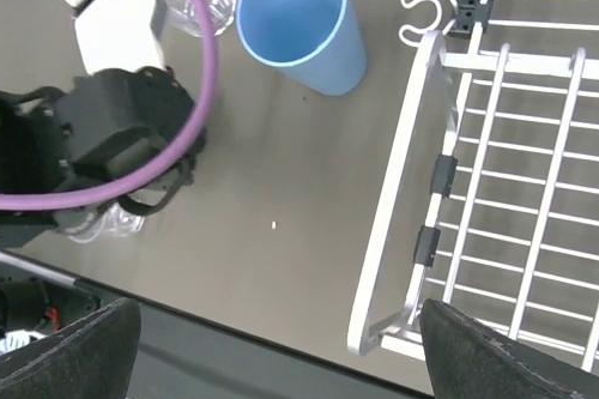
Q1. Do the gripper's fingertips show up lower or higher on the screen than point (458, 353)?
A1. The gripper's fingertips are higher in the picture.

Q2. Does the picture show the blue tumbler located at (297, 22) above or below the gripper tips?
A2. In the picture, the blue tumbler located at (297, 22) is above the gripper tips.

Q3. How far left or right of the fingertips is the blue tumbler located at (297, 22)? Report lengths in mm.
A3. I'd say 11 mm right.

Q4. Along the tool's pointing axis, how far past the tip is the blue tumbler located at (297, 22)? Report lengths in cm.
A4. 33.8 cm from the fingertips.

